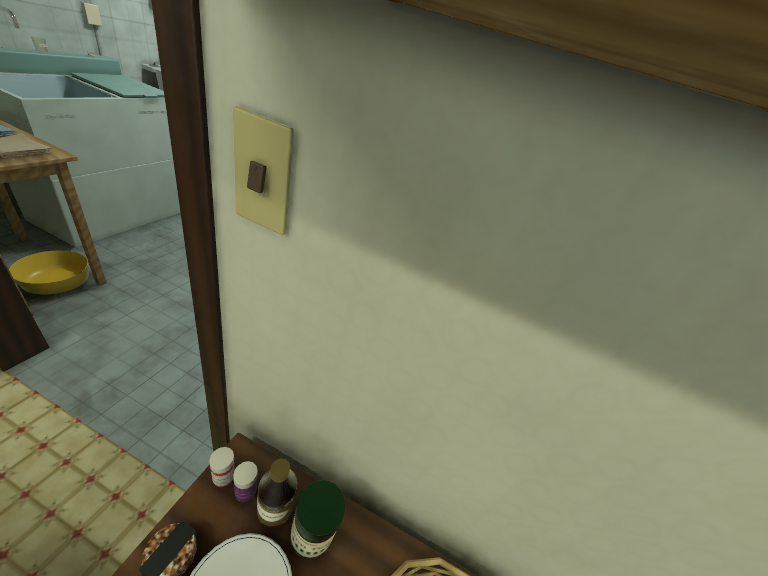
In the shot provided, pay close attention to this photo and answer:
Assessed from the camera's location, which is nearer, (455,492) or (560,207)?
(560,207)

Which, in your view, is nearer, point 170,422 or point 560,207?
point 560,207

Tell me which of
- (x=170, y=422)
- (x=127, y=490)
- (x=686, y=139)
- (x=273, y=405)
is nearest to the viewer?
(x=686, y=139)

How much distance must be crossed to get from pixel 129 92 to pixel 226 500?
232.6 centimetres

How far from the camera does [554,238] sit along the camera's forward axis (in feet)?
0.89

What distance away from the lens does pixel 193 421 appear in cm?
131.9

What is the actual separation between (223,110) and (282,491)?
0.52 metres

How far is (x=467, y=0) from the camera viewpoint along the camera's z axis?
0.499 feet

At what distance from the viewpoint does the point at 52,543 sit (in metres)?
0.95

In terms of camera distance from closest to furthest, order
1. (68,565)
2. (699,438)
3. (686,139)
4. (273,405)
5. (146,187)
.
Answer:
(686,139), (699,438), (273,405), (68,565), (146,187)

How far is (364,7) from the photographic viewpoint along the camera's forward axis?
9.58 inches

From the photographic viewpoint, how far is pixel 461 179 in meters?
0.28

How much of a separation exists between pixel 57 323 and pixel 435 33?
6.756 ft

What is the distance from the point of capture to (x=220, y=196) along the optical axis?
393 mm

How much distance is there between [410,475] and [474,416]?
0.680 ft

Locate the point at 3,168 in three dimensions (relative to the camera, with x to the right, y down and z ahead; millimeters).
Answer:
(-1415, -444, 1187)

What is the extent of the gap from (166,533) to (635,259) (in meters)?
0.71

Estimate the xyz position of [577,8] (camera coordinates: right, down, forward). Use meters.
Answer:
(0.067, -0.097, 0.110)

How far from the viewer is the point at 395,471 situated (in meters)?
0.55

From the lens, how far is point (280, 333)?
48.1cm

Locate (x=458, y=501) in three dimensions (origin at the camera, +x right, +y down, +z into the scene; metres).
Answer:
(0.121, 0.348, 0.519)

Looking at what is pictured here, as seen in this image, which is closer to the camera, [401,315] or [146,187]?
[401,315]

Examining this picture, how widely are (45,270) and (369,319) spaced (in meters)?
2.24
